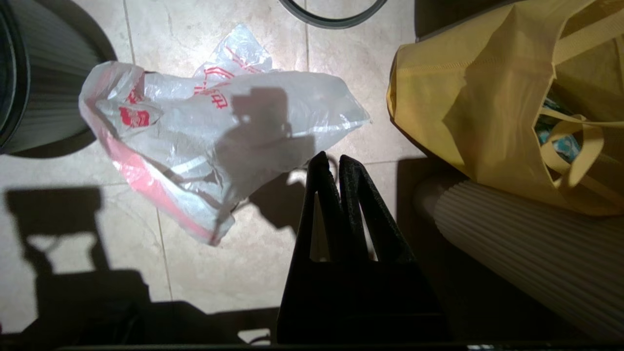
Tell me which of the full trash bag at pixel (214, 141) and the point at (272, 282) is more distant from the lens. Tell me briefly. Probably the point at (272, 282).
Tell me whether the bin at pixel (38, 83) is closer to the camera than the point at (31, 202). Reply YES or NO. YES
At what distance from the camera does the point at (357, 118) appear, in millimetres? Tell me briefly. Roughly 584 mm.
